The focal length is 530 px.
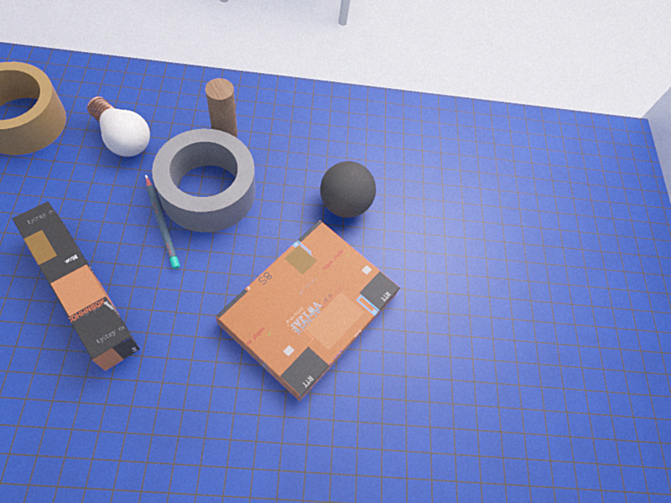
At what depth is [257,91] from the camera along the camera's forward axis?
716 mm

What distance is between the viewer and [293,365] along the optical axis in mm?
534

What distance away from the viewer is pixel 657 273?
660mm

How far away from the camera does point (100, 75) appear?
2.295 feet

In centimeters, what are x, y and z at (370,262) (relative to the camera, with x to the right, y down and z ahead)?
(3.9, 1.3, 59.4)

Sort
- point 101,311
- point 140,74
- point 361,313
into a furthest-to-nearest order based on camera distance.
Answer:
point 140,74, point 361,313, point 101,311

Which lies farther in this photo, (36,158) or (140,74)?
(140,74)

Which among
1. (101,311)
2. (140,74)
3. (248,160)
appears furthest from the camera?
(140,74)

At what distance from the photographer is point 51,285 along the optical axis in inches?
20.52

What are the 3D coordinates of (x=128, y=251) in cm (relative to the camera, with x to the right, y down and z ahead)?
(-23.3, 0.0, 59.5)

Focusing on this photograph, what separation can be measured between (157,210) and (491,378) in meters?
0.423

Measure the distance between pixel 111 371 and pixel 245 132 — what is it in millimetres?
334

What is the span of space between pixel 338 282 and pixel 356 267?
1.09 inches

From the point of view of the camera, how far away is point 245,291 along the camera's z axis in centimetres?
56.3

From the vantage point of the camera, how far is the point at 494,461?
539mm

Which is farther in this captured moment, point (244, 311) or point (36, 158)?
point (36, 158)

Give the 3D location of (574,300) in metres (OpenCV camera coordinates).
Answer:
(0.285, 0.059, 0.630)

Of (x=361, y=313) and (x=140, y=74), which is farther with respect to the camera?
(x=140, y=74)

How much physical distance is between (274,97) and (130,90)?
18.9cm

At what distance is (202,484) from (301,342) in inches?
6.42

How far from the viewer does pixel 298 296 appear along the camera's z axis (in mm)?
567

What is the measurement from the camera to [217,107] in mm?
612

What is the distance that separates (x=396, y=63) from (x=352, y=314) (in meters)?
1.254
